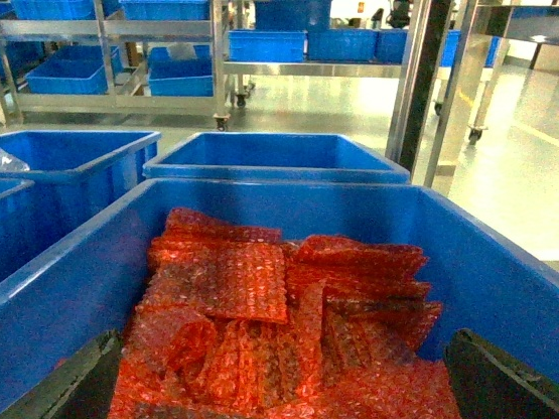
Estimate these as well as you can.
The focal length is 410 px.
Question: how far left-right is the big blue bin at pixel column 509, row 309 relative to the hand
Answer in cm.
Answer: 18.2 centimeters to the right

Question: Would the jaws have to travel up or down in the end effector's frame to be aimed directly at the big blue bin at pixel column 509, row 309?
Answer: down

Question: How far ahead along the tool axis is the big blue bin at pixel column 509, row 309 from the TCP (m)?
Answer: approx. 0.159 meters

